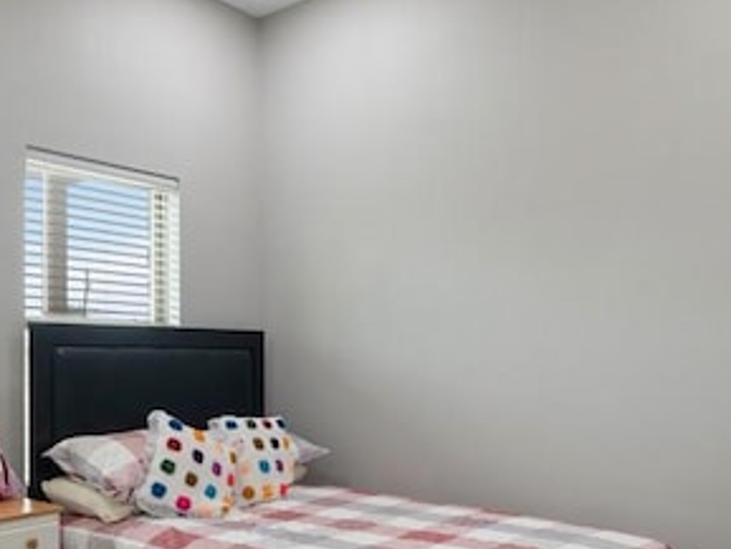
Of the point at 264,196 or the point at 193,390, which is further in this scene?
the point at 264,196

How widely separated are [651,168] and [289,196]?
1.72 metres

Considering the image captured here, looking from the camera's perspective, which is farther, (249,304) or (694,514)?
(249,304)

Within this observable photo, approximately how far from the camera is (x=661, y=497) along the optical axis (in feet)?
10.4

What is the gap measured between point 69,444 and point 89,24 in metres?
1.86

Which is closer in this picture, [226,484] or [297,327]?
[226,484]

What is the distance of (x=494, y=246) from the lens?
143 inches

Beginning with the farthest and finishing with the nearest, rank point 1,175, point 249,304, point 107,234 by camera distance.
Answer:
point 249,304
point 107,234
point 1,175

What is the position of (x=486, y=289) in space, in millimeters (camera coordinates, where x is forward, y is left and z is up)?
(3627, -493, -77)

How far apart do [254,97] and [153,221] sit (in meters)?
0.98

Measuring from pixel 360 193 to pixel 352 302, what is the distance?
0.53m

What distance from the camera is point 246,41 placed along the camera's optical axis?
4393 mm

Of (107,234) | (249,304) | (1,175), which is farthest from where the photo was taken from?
(249,304)

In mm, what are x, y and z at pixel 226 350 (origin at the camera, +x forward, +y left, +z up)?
(3903, 694, -376)

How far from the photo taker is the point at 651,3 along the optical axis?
11.1 feet

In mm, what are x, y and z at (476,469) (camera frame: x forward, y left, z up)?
(3569, -462, -850)

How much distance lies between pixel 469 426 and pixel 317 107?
1.77 m

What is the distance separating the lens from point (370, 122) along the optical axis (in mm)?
4016

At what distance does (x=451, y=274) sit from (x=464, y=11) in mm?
1147

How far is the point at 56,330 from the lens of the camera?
10.1 ft

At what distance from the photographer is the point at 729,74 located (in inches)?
126

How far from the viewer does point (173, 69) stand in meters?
3.91

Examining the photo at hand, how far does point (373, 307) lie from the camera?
12.9 ft
